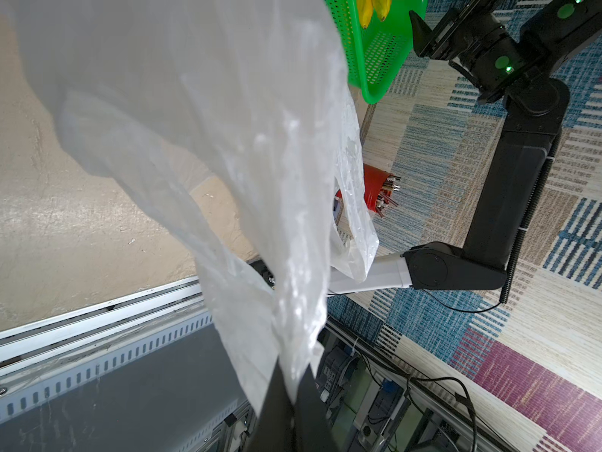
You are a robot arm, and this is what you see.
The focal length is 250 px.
the spot at pixel column 129, row 353 z distance from camera: 40.7 cm
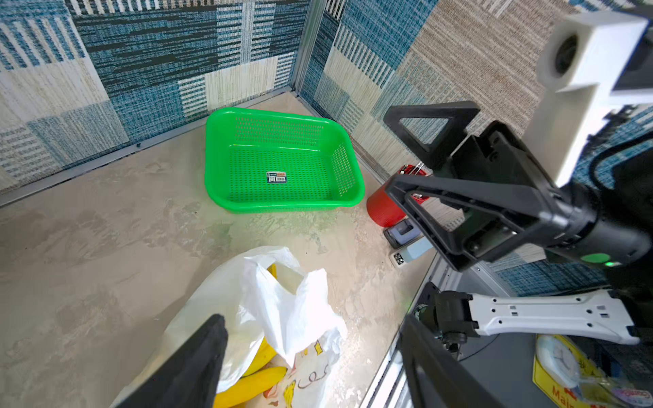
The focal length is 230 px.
the spot at pixel column 486, row 30 z distance from camera: 46.8 cm
